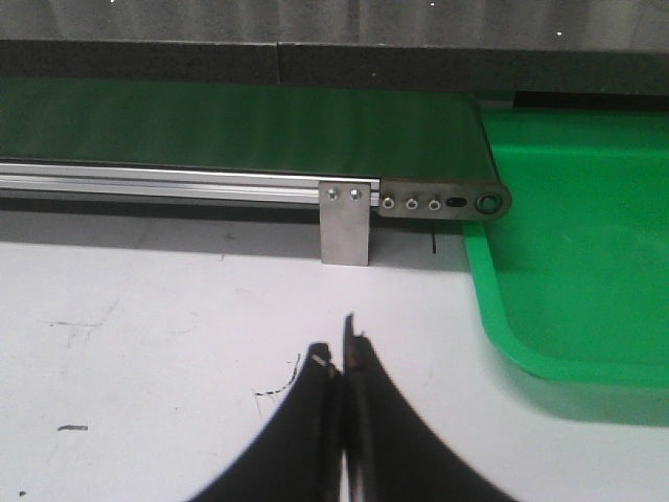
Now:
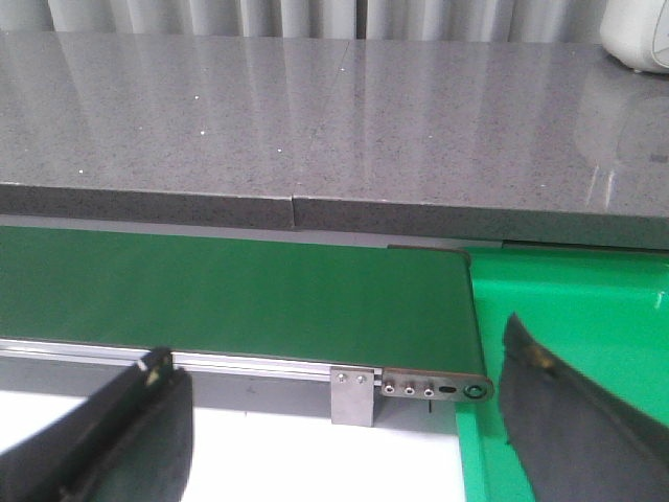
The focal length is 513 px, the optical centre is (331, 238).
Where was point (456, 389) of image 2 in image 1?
[466, 201]
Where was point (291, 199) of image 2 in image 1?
[275, 45]
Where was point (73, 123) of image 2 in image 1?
out of view
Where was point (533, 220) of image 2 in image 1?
[550, 62]
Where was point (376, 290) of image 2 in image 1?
[373, 120]
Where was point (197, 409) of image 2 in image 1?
[163, 253]
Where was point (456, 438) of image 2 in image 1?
[464, 274]
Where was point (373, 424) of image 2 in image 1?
[370, 262]
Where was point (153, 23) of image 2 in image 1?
out of view
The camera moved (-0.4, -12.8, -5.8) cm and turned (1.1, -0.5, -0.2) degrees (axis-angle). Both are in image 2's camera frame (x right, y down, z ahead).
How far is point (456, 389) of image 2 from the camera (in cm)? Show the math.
In image 1: (466, 201)
Lens distortion: small
Without the rotation = (466, 201) rotated by (-1.1, 0.5, 0.2) degrees = (471, 211)
Disparity in y = 211 - 389 = -178 px
Pixels from centre = 211 - 238 = -27 px
Depth = (focal length × move down - pixels from centre × move ahead) / disparity = (513 × (-12.8) - (-27) × (-5.8)) / (-178) = (-6566.4 - 156.6) / (-178) = -6723 / (-178) = 37.8 cm
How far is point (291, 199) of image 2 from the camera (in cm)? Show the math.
In image 1: (275, 45)
Lens distortion: small
Without the rotation = (275, 45) rotated by (-1.1, 0.5, 0.2) degrees = (281, 56)
Disparity in y = 56 - 199 = -143 px
Pixels from centre = 56 - 238 = -182 px
Depth = (focal length × move down - pixels from centre × move ahead) / disparity = (513 × (-12.8) - (-182) × (-5.8)) / (-143) = (-6566.4 - 1055.6) / (-143) = -7622 / (-143) = 53.3 cm
